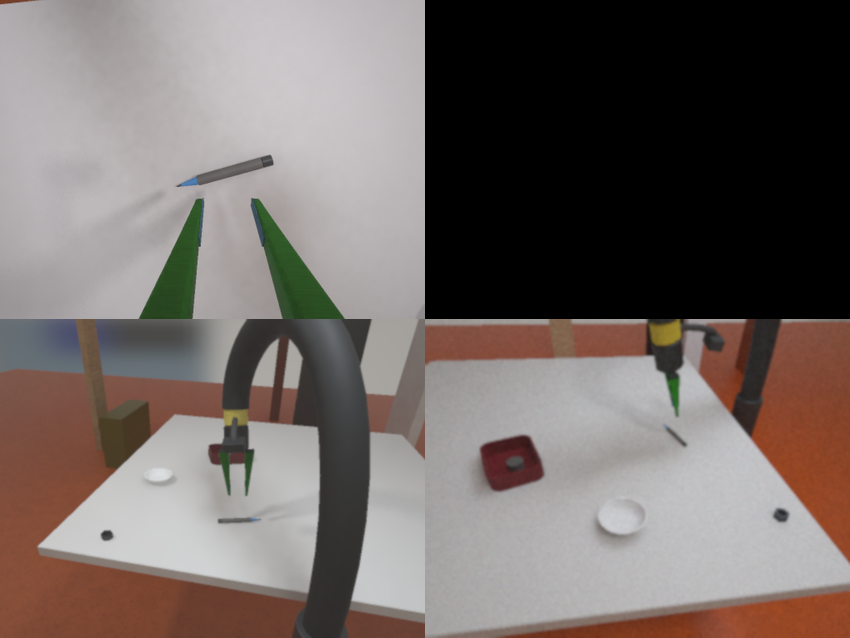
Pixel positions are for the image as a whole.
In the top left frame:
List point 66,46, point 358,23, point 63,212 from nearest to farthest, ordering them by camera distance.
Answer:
point 358,23 < point 66,46 < point 63,212

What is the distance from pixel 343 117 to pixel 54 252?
0.431 m

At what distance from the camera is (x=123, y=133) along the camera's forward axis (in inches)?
9.88

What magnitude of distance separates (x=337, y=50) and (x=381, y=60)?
43 millimetres

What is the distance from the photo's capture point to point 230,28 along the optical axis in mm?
215

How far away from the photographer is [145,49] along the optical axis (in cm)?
23.0

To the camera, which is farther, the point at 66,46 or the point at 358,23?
the point at 66,46

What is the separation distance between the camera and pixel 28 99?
26.2cm

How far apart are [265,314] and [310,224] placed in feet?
0.462

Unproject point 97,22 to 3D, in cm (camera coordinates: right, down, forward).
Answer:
(-13.6, -16.2, 23.3)

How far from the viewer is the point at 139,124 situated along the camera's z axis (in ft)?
0.808

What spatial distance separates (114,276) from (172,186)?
6.60 inches

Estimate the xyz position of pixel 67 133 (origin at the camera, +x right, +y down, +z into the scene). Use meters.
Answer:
(-0.193, -0.035, 0.262)

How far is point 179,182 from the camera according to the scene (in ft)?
0.824

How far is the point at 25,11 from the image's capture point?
243mm

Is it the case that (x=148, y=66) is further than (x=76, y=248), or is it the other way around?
(x=76, y=248)

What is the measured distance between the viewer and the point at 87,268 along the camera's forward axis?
293 mm
